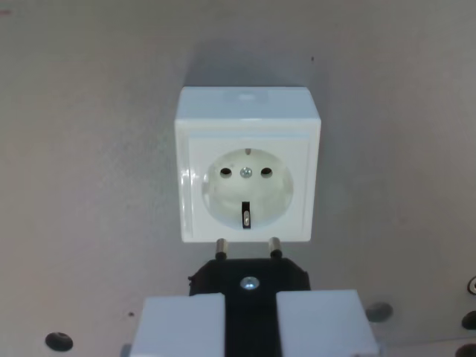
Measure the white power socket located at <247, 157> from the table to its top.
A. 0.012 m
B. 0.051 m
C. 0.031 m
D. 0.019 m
B
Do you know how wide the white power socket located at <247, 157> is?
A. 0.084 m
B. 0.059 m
B
